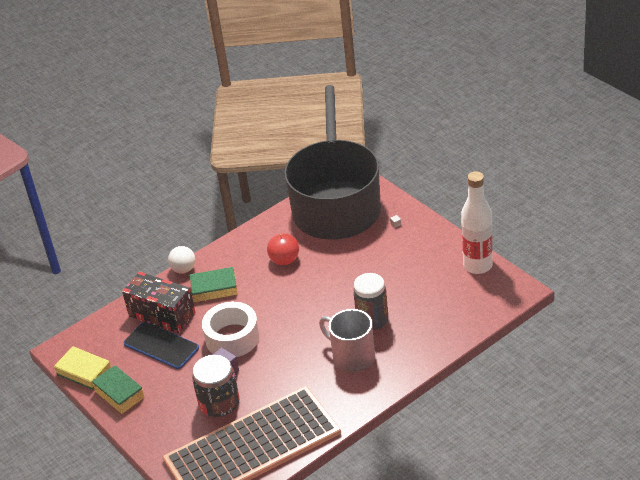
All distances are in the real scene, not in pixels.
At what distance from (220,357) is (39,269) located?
6.088 feet

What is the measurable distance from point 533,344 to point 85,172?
5.542 feet

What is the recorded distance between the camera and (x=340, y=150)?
2908 millimetres

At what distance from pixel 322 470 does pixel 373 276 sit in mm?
1053

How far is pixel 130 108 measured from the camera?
188.50 inches

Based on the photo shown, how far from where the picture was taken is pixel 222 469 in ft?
7.778

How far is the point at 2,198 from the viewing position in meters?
4.471

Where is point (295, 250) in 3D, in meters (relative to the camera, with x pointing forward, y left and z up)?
(2.752, 0.051, -0.022)

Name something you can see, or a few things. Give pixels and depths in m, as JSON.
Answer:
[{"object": "phone", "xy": [161, 345], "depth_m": 2.629}, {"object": "bottle", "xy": [476, 227], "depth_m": 2.622}]

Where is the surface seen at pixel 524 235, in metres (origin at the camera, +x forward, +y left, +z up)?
(4.082, -0.627, 0.014)

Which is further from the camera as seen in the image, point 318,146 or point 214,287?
point 318,146

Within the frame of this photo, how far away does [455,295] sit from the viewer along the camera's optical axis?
2665mm

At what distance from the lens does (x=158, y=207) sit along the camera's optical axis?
4355 mm

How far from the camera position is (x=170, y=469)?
2389mm

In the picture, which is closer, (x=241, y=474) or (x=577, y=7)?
(x=241, y=474)

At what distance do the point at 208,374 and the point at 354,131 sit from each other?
149.7cm

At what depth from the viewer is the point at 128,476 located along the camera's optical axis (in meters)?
3.530

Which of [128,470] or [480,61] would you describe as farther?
[480,61]
